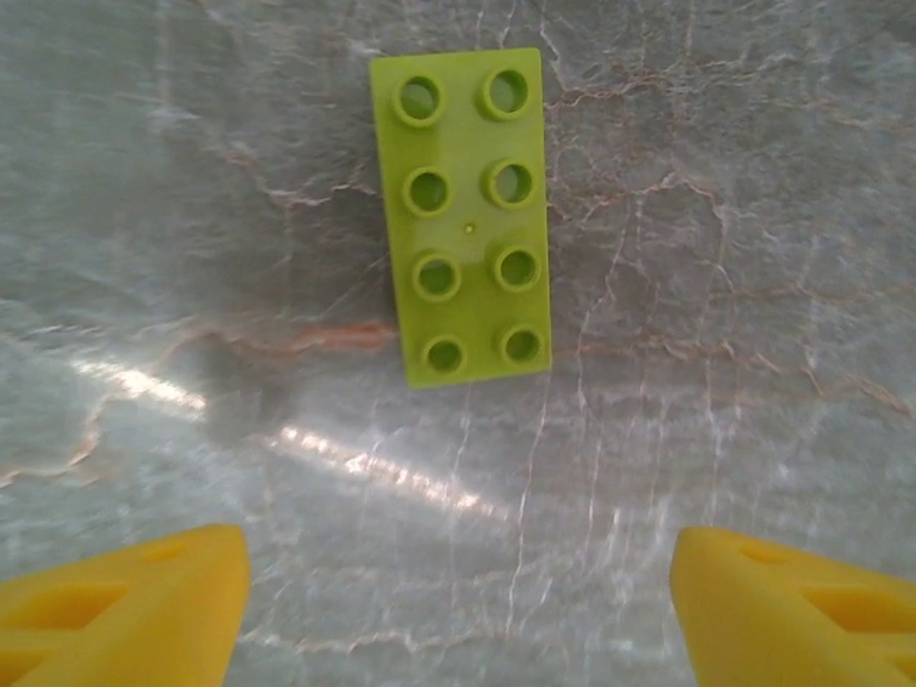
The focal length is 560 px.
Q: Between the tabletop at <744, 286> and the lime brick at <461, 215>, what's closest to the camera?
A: the lime brick
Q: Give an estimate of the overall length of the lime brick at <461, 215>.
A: 62 millimetres
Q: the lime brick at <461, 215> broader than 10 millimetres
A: yes
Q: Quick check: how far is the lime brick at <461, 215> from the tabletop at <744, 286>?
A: 75 millimetres
